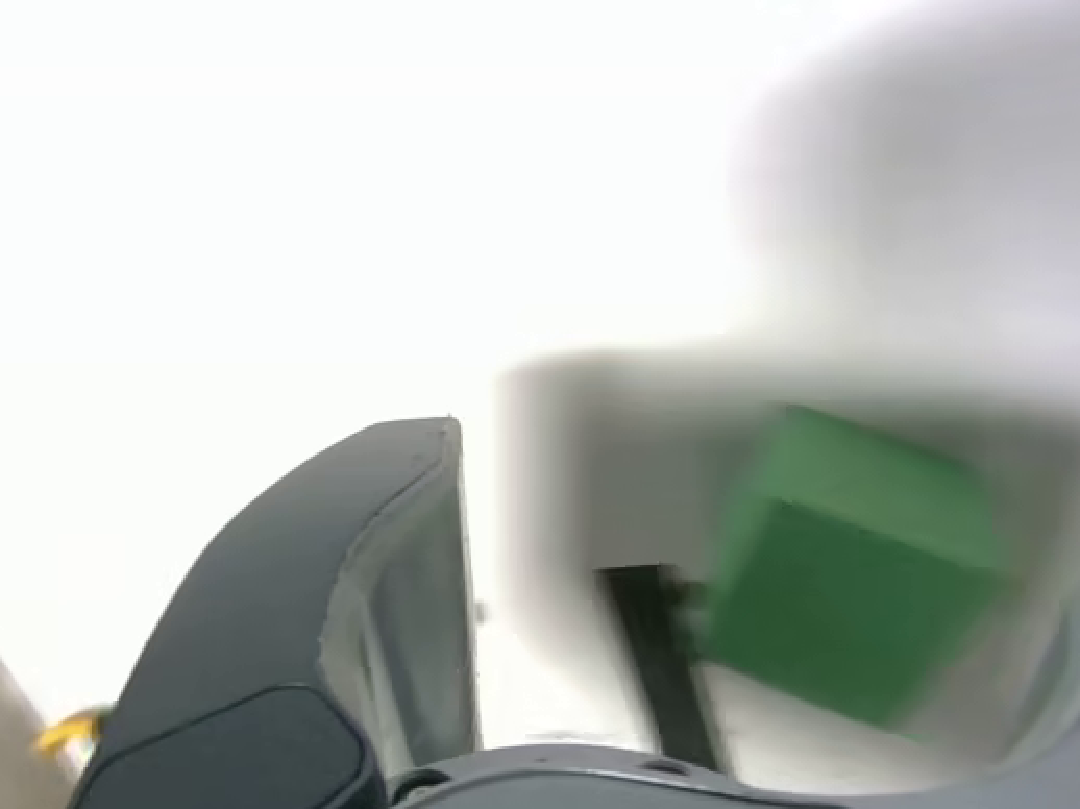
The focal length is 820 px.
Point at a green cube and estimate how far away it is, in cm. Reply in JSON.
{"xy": [860, 568], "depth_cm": 13.6}
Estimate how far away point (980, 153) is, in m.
0.134
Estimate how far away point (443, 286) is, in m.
0.183
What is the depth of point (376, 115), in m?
0.169
